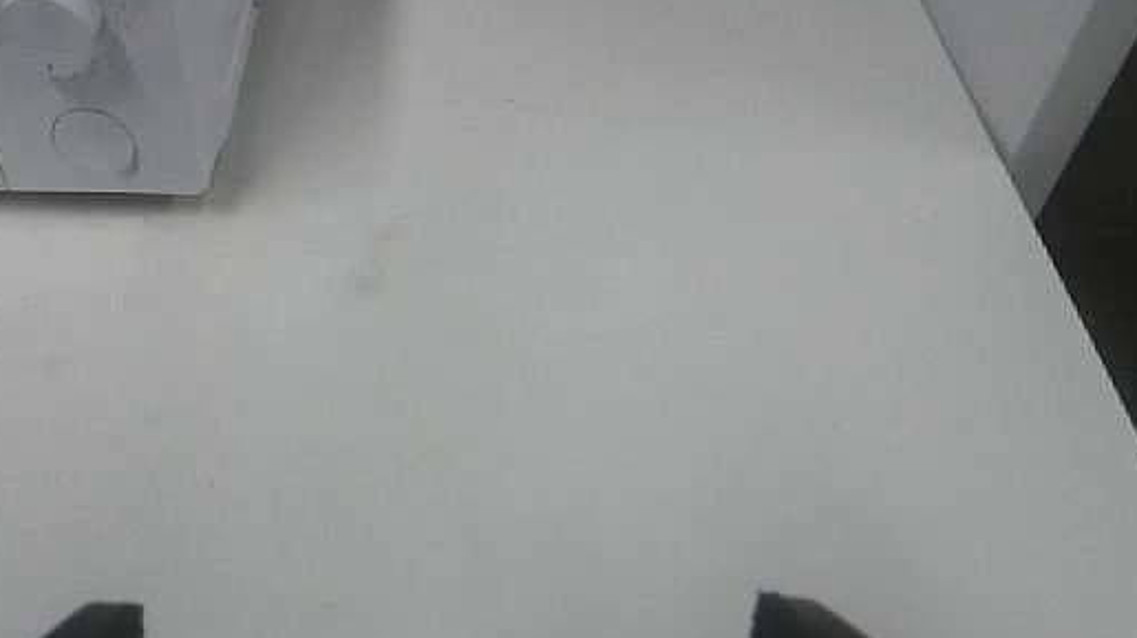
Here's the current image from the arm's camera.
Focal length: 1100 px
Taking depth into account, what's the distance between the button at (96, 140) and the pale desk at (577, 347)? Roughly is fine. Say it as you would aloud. twenty-three centimetres
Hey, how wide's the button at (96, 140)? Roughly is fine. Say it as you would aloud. four centimetres
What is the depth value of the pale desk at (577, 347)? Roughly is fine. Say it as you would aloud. forty-eight centimetres
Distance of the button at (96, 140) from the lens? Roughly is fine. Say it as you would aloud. forty-nine centimetres
